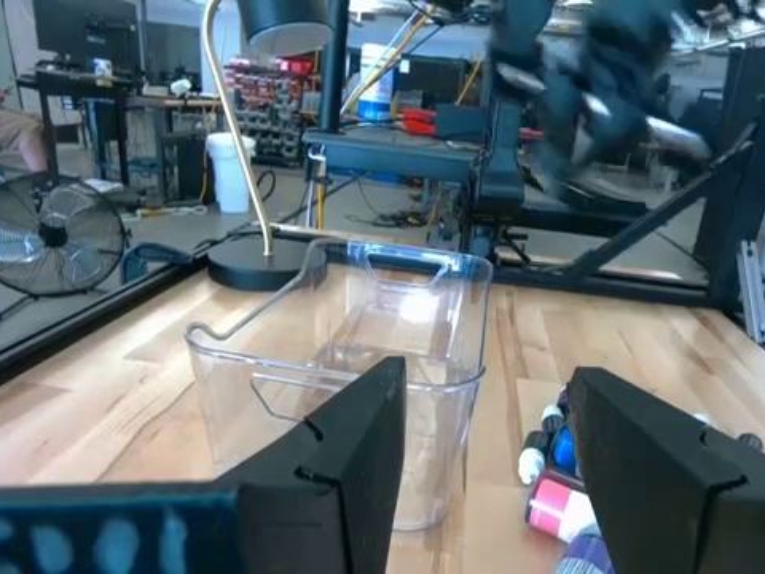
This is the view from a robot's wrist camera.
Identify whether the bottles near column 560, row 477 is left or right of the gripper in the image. right
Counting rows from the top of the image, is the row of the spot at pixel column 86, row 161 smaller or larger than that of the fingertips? smaller
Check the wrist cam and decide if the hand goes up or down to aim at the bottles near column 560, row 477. down
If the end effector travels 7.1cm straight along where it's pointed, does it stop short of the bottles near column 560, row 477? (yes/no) yes
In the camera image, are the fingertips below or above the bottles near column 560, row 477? above
